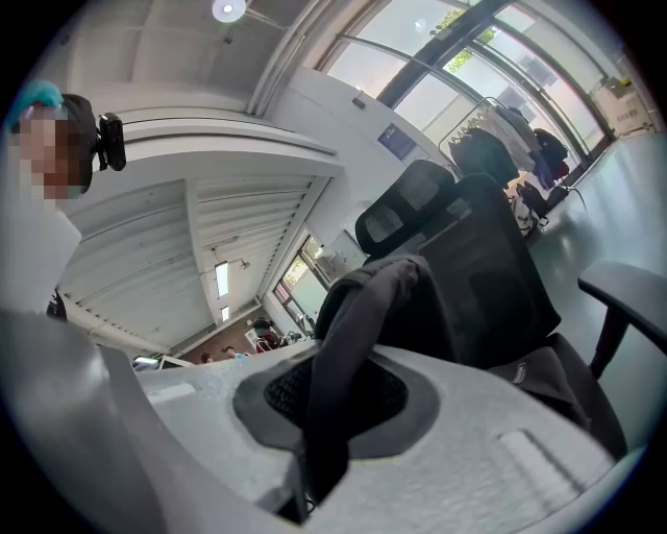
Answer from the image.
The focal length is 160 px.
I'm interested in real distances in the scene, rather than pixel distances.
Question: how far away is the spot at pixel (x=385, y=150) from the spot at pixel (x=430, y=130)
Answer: 0.70 m

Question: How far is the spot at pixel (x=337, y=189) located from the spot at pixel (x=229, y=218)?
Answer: 1.68 m

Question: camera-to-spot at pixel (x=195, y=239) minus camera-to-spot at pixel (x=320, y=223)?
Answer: -1.36 m

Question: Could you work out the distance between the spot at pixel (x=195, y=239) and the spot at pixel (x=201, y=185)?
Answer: 0.63 m

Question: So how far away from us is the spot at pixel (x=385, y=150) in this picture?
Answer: 1.78 m

